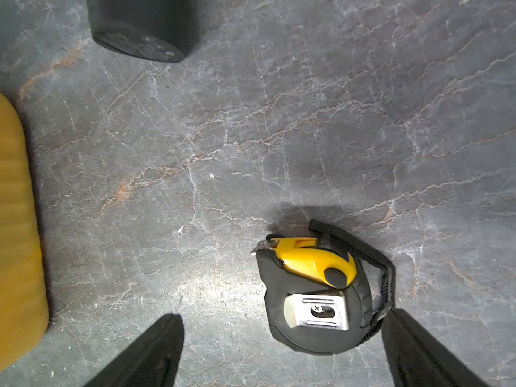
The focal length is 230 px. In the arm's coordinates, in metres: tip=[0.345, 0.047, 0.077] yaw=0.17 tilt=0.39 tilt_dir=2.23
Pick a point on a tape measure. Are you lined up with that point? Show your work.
Tape measure: at (323, 318)
Going straight down, the gripper lands at: (296, 288)
Error right in the picture ≈ 0.016 m
Error up in the picture ≈ -0.015 m
Picture right, in the arm's axes = (cos(yaw), sin(yaw)) = (cos(0.17), sin(0.17)) = (0.986, 0.169)
Picture up, in the arm's axes = (-sin(yaw), cos(yaw)) = (-0.169, 0.986)
Move = error right × picture right + error up × picture up = 0.016 × (0.986, 0.169) + (-0.015) × (-0.169, 0.986) = (0.018, -0.012) m
Goal = tip + move = (0.345, 0.047) + (0.018, -0.012) = (0.363, 0.035) m
Distance to move = √(0.018² + (-0.012)²) = 0.022 m
Lined up (within 0.02 m)? 0.022 ≥ 0.02, so no
